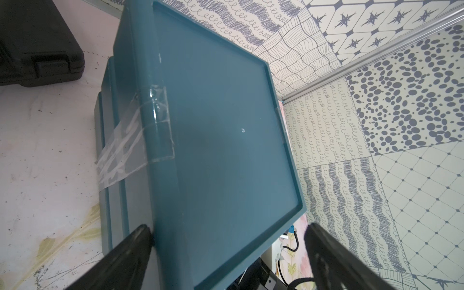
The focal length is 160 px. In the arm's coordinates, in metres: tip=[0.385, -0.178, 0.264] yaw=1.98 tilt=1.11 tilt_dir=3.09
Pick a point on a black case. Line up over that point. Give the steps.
Black case: at (41, 51)
Spot straight below the gripper: (206, 232)
Error right in the picture ~ -0.154 m
Error up in the picture ~ 0.181 m
Picture right, in the arm's axes = (cos(yaw), sin(yaw)) = (cos(1.98), sin(1.98)) = (-0.398, 0.917)
Picture up, in the arm's axes = (-sin(yaw), cos(yaw)) = (-0.917, -0.398)
Move = error right * picture right + error up * picture up = -0.154 * (-0.398, 0.917) + 0.181 * (-0.917, -0.398) = (-0.105, -0.213) m
New position = tip + move = (0.385, -0.178) + (-0.105, -0.213) = (0.280, -0.391) m
Length of the move = sqrt((-0.105)**2 + (-0.213)**2) = 0.237 m
Lined up before the move (within 0.02 m)? 0.237 >= 0.02, so no
